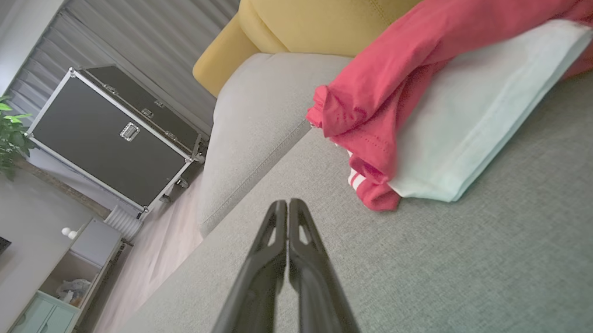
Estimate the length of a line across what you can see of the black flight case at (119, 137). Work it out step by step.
Actual span ~ 105.8 cm
Edges: (91, 179), (150, 93)
Span in the image = sqrt((150 - 91)**2 + (179 - 93)**2) = 104 px
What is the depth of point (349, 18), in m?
0.57
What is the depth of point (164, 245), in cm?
209.0
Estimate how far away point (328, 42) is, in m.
0.77
